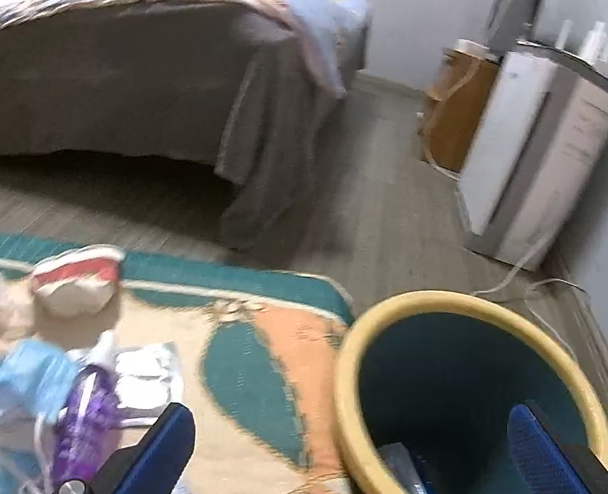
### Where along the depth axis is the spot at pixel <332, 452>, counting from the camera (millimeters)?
235 mm.

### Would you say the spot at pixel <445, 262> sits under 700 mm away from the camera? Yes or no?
No.

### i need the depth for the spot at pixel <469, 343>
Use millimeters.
366 mm.

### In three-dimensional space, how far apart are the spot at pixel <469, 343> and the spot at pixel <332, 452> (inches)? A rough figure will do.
8 in.

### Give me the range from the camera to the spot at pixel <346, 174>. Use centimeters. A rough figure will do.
125 cm.

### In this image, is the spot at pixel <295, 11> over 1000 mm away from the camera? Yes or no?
No.

